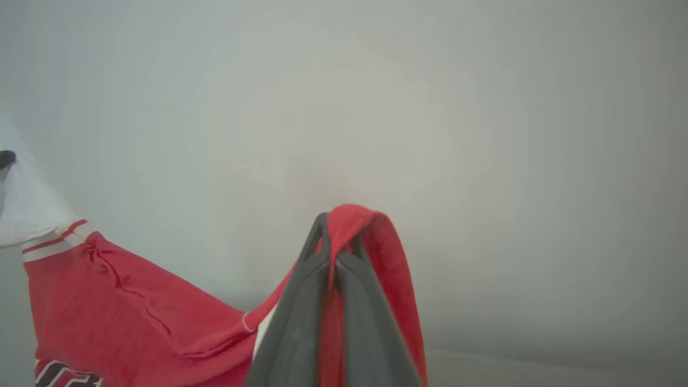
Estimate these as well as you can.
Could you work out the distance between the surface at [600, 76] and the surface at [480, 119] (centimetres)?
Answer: Around 11.8 centimetres.
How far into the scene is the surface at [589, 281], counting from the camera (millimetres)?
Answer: Looks like 340 millimetres.
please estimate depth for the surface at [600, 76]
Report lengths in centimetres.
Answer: Estimated at 25.9 centimetres.
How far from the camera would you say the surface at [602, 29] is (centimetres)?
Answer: Its depth is about 24.3 centimetres.
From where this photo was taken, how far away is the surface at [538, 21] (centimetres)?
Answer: The camera is 26.1 centimetres from the surface at [538, 21].
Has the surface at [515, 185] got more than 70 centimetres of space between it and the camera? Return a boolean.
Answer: False
